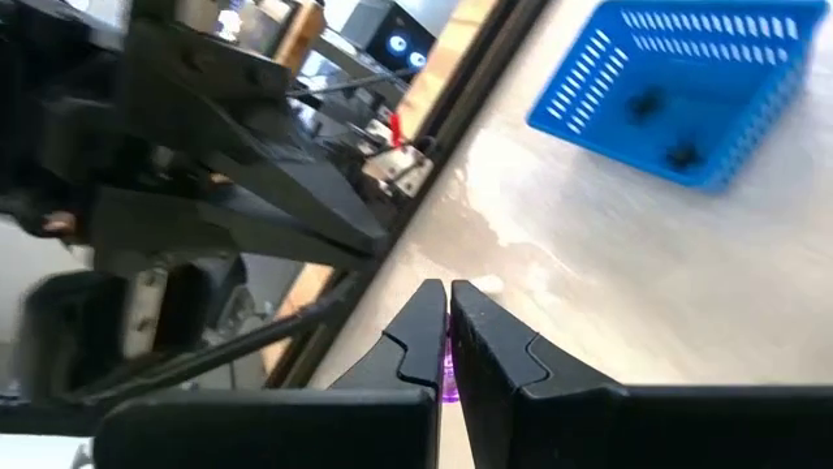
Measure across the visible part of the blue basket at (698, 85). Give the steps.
Real size: about 15.1 cm
Edges: (580, 26), (788, 106)
Size in pixels = sqrt((788 - 580)^2 + (106 - 26)^2) = 223 px
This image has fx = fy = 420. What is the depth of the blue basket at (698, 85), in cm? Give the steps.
Depth = focal length * real size / size in pixels = 420 * 15.1 / 223 = 28.4 cm
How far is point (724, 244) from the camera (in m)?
0.26
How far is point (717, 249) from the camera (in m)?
0.27
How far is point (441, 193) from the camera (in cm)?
50.0
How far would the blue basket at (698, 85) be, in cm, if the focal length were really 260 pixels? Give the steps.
Depth = focal length * real size / size in pixels = 260 * 15.1 / 223 = 17.6 cm
